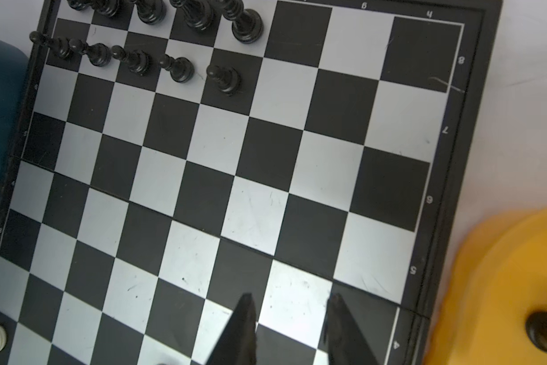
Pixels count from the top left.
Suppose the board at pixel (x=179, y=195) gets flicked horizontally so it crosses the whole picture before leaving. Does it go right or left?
right

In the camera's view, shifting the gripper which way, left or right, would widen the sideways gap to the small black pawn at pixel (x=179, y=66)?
right

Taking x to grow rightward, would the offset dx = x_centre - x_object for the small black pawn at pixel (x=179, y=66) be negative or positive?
positive

